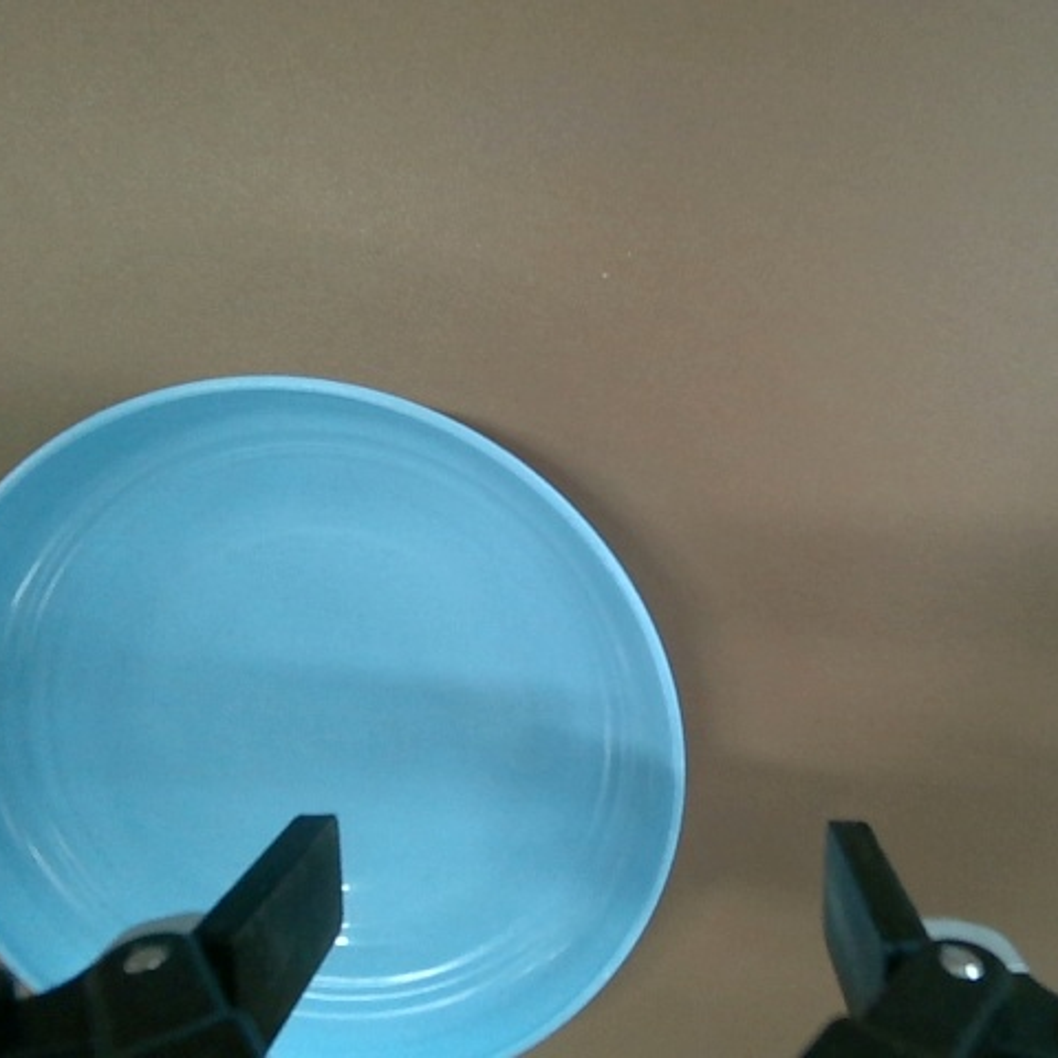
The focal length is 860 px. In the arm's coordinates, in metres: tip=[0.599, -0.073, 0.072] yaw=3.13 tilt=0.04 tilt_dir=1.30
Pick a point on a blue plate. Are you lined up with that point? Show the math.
Blue plate: at (252, 605)
Spot straight below the gripper: (606, 716)
Gap right in the picture ≈ -0.096 m
Gap up in the picture ≈ 0.030 m
Picture right, in the arm's axes = (cos(yaw), sin(yaw)) = (cos(3.13), sin(3.13)) = (-1.000, 0.012)
Picture up, in the arm's axes = (-sin(yaw), cos(yaw)) = (-0.012, -1.000)
Move = gap right · picture right + gap up · picture up = -0.096 · (-1.000, 0.012) + 0.030 · (-0.012, -1.000) = (0.096, -0.031) m
Goal = tip + move = (0.599, -0.073) + (0.096, -0.031) = (0.695, -0.104) m
Distance to move = √(0.096² + (-0.031)²) = 0.101 m
Lined up (within 0.02 m)? 0.101 ≥ 0.02, so no
